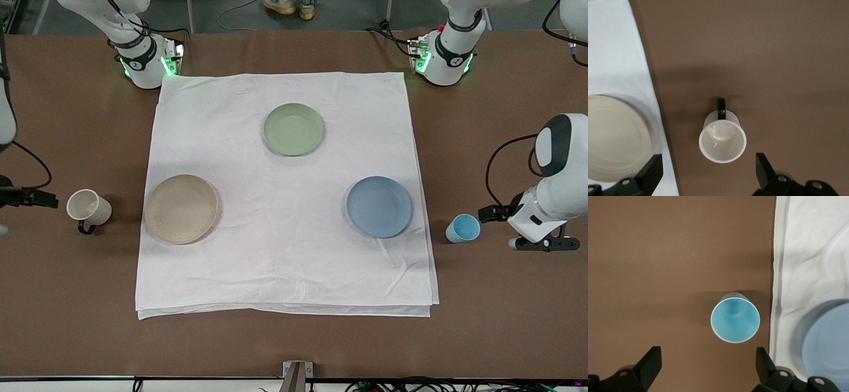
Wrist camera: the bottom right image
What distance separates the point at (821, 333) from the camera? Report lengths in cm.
32.6 cm
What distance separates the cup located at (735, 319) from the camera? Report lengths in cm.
32.5 cm
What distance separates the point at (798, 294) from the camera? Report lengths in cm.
31.6 cm
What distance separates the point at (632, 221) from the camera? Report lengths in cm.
30.2 cm
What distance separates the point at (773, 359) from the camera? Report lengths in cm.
35.1 cm
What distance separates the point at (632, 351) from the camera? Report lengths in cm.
36.0 cm
